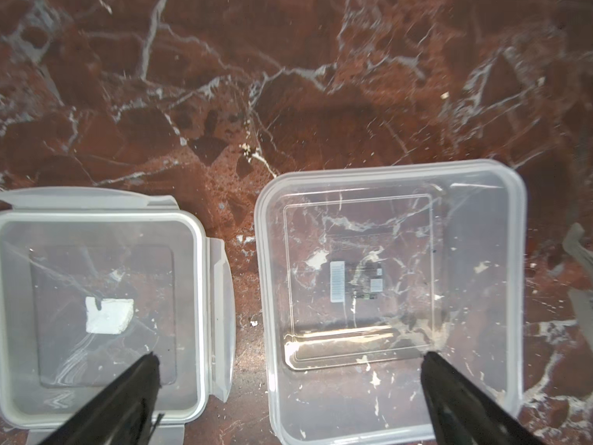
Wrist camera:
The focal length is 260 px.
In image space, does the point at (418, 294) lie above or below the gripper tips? In the frame, the point at (418, 294) is above the gripper tips.
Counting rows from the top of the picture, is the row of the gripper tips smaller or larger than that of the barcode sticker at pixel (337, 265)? The row number is larger for the gripper tips.
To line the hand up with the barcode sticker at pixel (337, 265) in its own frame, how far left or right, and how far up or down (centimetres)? To center the barcode sticker at pixel (337, 265) on the tool axis, the gripper moves 4.3 centimetres to the right and 5.3 centimetres down.
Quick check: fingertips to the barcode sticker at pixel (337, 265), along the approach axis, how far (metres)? Still 0.131 metres.
